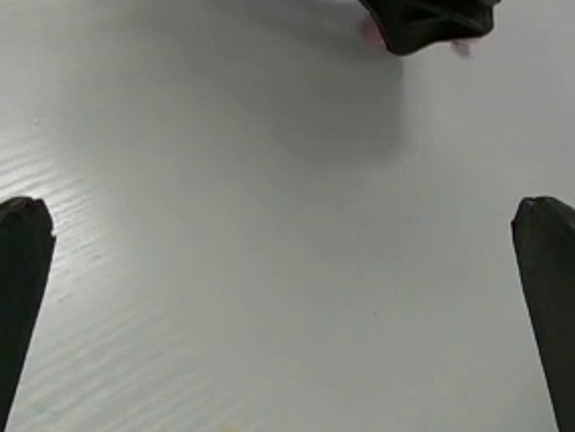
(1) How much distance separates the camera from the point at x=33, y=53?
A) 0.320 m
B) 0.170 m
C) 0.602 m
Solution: A
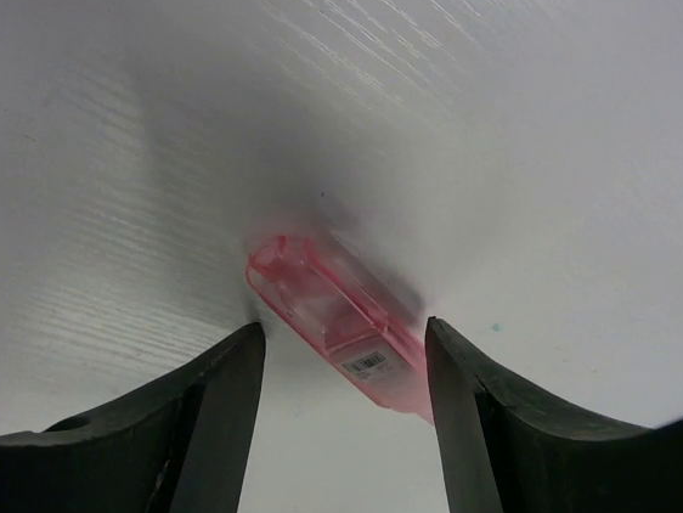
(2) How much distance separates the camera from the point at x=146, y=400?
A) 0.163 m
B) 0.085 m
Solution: B
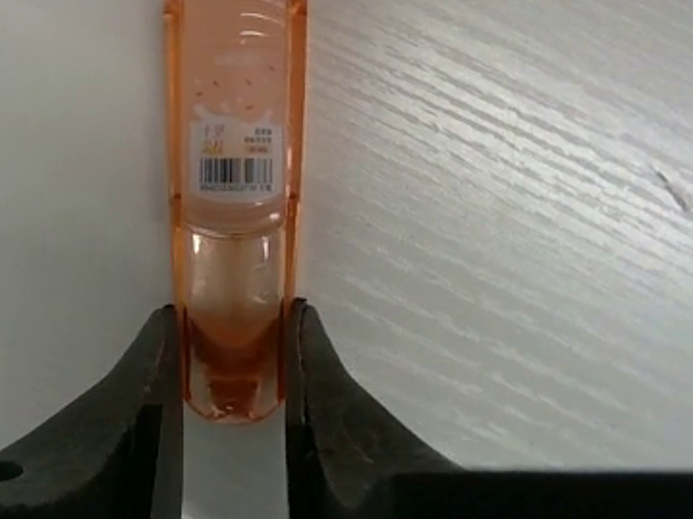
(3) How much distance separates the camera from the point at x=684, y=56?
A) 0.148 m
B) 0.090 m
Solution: A
